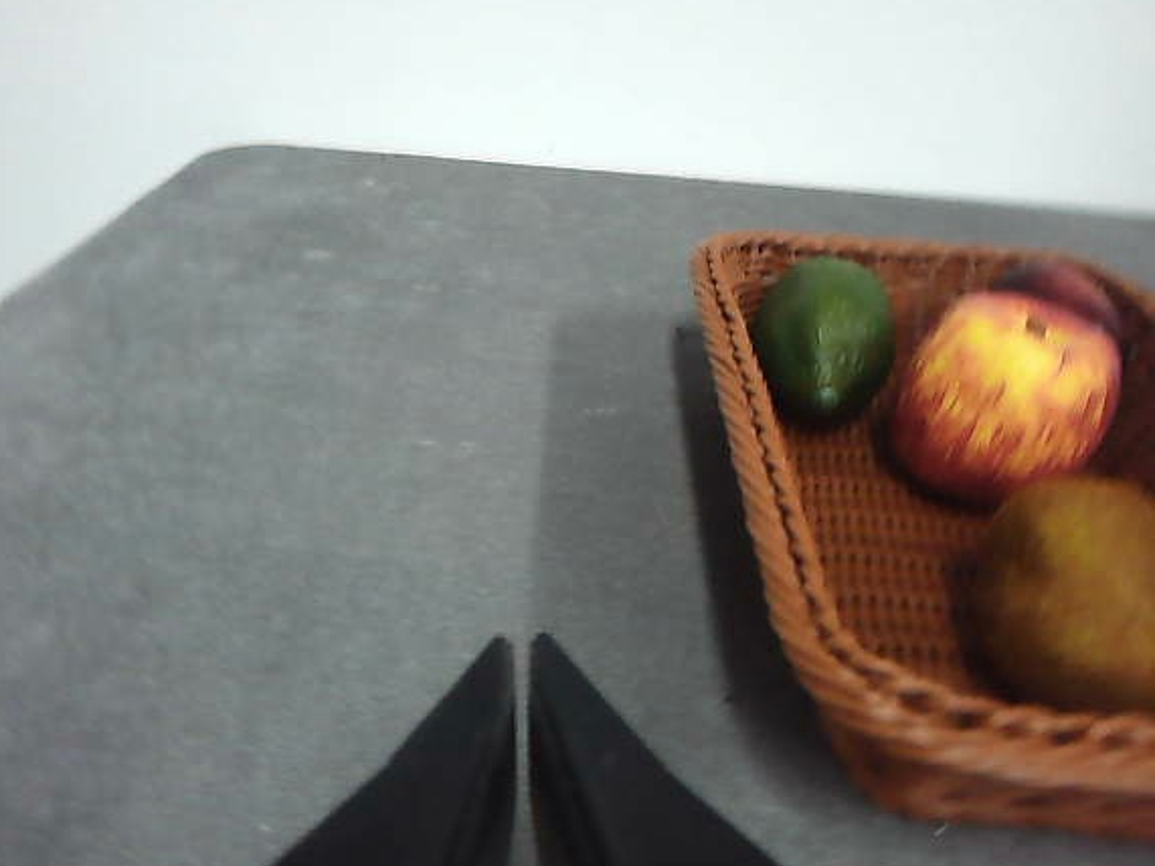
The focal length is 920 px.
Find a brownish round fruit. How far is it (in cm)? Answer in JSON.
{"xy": [1069, 593], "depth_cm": 24.3}
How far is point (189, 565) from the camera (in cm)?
30.2
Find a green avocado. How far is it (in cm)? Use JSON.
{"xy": [826, 334], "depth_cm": 35.7}
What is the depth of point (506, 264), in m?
0.540
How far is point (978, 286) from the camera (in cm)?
42.2
